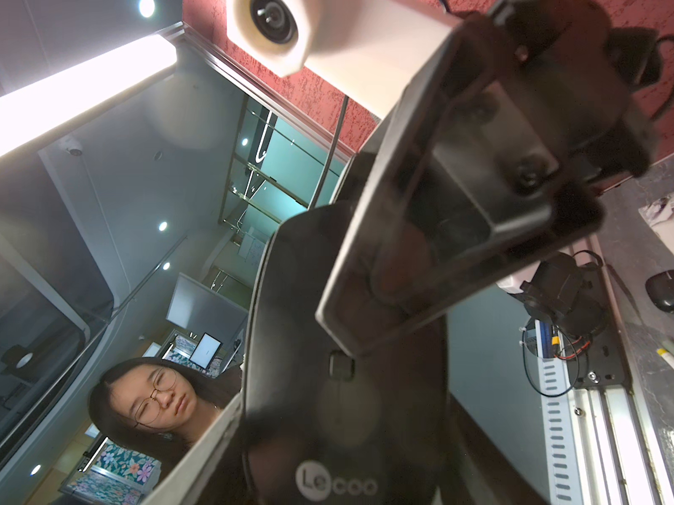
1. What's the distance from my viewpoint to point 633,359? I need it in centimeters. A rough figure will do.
around 39 centimeters
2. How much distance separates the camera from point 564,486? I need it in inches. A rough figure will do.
around 15 inches
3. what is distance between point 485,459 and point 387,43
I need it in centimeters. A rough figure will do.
around 13 centimeters
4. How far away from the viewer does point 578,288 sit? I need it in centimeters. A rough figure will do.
around 40 centimeters
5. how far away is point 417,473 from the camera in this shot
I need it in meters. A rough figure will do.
around 0.08 meters
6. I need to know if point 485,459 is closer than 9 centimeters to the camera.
yes
